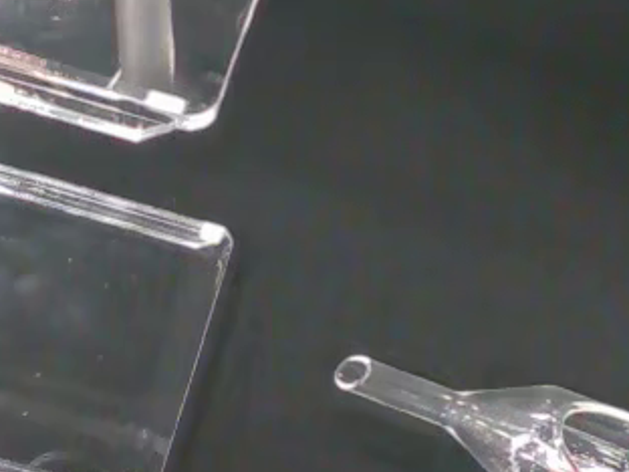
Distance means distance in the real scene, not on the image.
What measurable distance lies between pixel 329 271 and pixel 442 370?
48 millimetres

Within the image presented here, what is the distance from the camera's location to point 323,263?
1.312ft

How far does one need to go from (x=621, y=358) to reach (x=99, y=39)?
25.0 cm

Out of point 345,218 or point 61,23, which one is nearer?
point 61,23

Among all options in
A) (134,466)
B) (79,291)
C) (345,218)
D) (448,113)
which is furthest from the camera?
(448,113)

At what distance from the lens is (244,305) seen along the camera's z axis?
0.39 metres

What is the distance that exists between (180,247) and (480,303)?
9.9 centimetres

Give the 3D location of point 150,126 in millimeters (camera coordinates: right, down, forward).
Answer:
(-27, -18, 201)

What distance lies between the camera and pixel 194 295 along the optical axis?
38.6 centimetres

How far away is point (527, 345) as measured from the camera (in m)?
0.40

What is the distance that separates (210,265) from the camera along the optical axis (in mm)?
392

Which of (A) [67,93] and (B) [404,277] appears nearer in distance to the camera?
(A) [67,93]

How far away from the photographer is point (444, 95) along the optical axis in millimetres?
440

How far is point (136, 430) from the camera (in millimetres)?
363

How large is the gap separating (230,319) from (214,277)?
1.5 cm

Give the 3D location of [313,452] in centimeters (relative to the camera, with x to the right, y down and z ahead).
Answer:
(0.0, 6.4, 36.9)

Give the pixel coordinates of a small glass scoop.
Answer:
(535, 440)

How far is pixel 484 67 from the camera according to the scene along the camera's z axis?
1.474ft
